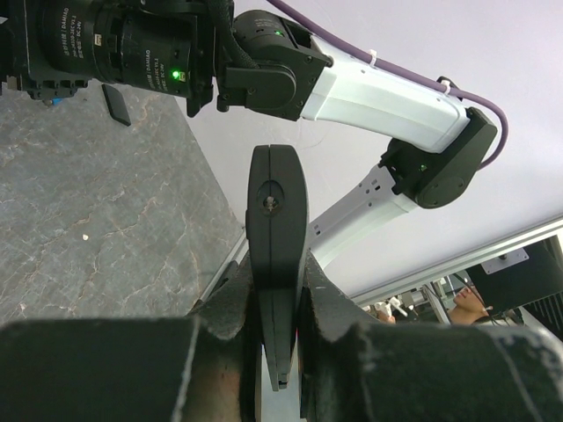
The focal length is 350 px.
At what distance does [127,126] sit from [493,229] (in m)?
0.818

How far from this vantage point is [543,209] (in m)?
0.801

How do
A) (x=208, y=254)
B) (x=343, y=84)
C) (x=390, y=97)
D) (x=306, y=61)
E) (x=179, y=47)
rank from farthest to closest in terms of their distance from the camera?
(x=208, y=254) > (x=390, y=97) > (x=343, y=84) > (x=306, y=61) > (x=179, y=47)

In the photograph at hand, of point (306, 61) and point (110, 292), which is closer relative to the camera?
point (306, 61)

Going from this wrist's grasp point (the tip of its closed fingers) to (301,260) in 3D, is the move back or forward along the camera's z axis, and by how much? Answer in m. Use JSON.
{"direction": "back", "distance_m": 0.070}

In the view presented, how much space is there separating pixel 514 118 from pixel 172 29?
77.9cm

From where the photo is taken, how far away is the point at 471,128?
1.143 ft

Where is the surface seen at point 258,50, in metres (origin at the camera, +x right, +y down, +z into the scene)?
(-0.020, -0.113, 0.241)

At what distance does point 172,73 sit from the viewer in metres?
0.240

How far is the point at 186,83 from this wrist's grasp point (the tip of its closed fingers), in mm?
162

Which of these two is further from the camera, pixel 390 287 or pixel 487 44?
pixel 390 287

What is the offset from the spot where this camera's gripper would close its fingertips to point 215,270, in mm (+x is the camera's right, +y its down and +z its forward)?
(-121, 81, 442)

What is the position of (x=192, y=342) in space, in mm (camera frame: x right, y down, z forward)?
(-11, 15, 40)

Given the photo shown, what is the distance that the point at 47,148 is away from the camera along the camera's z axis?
0.346 meters

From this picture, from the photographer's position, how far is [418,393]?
0.098ft

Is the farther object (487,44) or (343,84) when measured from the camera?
(487,44)

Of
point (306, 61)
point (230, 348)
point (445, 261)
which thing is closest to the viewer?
point (230, 348)

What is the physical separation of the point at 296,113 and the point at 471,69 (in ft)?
2.071

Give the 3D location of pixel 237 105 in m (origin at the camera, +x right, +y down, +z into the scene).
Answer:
(-0.037, -0.080, 0.257)

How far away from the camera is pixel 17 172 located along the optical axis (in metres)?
0.300

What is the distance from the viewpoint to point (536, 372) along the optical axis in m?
0.031

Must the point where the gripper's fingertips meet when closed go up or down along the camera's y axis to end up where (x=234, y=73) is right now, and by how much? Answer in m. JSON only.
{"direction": "up", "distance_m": 0.115}

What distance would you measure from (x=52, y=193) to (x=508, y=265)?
105.8 cm

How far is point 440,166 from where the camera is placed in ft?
1.235

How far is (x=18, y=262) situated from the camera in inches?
10.53

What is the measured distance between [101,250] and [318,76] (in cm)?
27.7

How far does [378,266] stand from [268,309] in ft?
2.725
